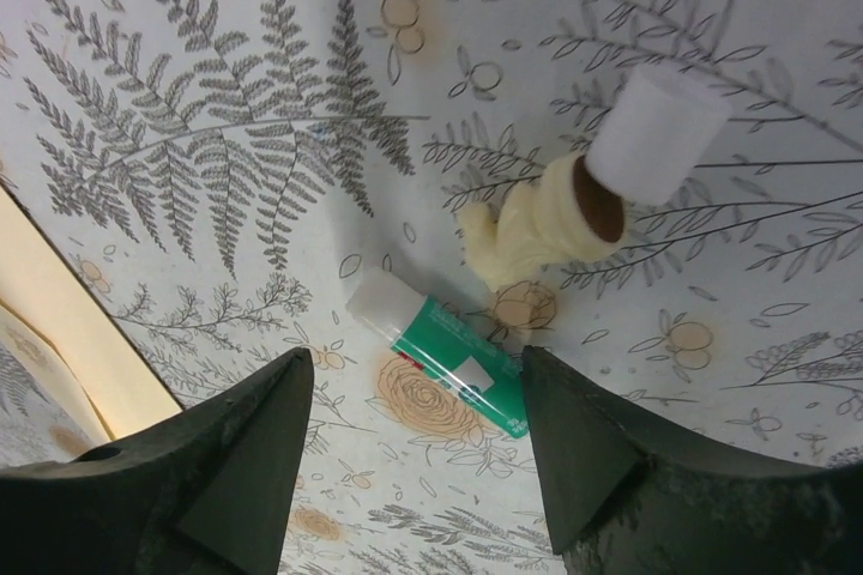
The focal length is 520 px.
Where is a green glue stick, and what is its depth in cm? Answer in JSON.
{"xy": [436, 342], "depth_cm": 14.8}
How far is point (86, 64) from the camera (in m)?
0.156
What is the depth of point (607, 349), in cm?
14.9
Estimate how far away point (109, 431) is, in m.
0.307
